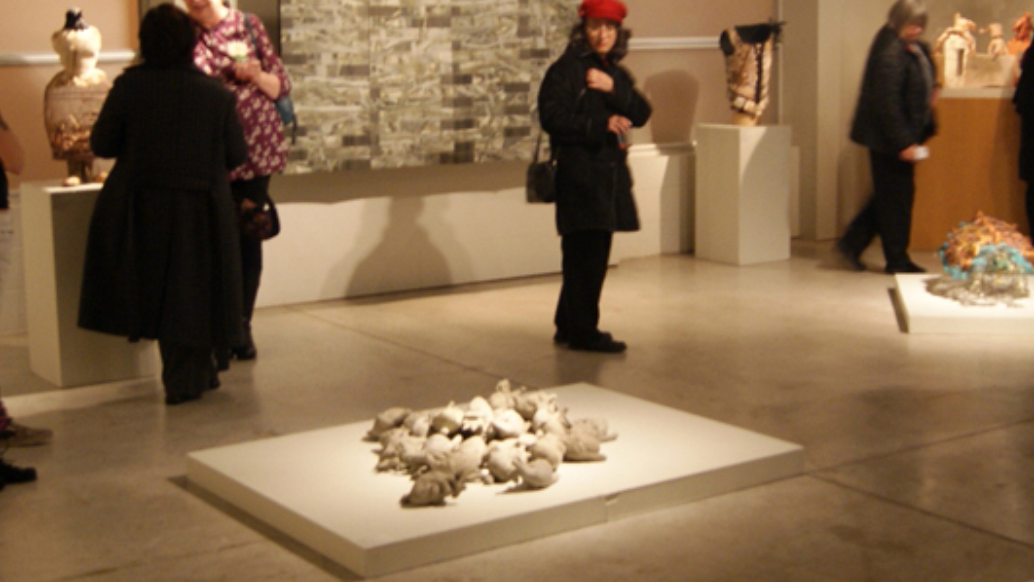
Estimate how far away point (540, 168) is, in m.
7.050
